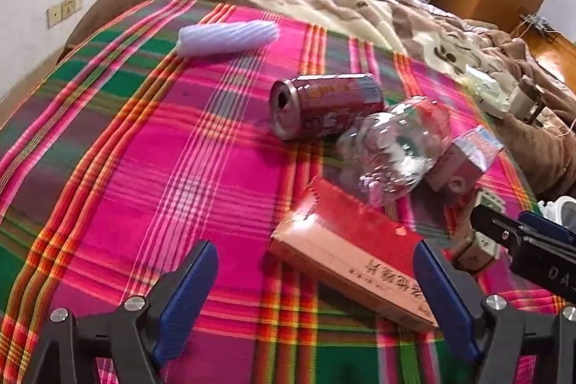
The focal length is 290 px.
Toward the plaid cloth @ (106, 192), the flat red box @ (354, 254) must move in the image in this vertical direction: up.
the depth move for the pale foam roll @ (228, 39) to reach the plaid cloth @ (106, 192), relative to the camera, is closer
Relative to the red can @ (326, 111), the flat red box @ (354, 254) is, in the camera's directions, 1.4 centimeters right, 8.8 centimeters down and 5.5 centimeters back.
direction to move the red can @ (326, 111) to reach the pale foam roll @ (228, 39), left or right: left
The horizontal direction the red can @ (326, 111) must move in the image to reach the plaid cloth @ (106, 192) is left.
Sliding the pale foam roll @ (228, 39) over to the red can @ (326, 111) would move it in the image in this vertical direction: down.
